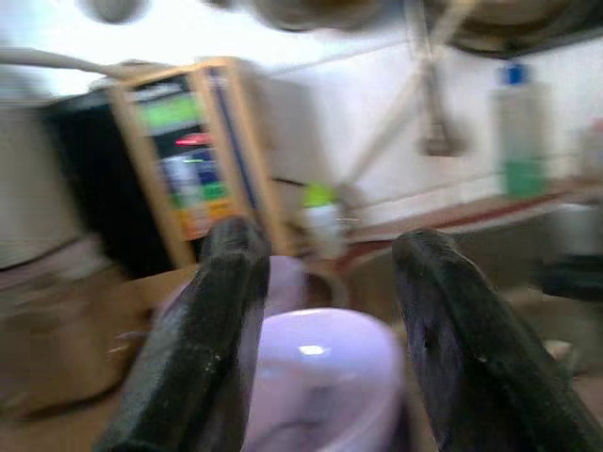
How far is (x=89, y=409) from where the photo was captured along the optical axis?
1.192 feet

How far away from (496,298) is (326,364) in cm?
22.7

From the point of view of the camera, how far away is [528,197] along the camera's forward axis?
1.969ft

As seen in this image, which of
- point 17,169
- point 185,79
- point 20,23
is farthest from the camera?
point 20,23

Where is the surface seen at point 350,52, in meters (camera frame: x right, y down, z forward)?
(0.072, -0.265, 0.580)

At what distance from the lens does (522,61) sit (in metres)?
0.599

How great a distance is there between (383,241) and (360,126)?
18.7cm

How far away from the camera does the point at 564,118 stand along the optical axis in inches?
24.71

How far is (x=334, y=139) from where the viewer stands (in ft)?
2.004

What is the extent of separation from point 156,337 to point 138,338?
1.316 ft

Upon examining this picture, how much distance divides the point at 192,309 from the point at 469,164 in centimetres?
65.6

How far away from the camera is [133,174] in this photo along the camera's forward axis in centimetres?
44.2

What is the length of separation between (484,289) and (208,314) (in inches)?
1.92

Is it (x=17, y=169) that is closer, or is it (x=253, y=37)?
(x=17, y=169)

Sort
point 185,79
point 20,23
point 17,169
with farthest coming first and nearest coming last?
point 20,23 > point 185,79 > point 17,169

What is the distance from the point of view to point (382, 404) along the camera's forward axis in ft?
0.664

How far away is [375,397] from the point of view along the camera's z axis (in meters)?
0.213

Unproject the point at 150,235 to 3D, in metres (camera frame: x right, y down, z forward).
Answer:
(-0.187, 0.013, 0.461)

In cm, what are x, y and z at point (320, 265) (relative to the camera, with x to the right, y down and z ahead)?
(2.4, 5.8, 55.1)

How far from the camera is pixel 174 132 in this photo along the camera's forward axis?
433 millimetres

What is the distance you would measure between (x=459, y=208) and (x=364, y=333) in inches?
17.33

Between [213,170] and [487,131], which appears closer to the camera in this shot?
[213,170]
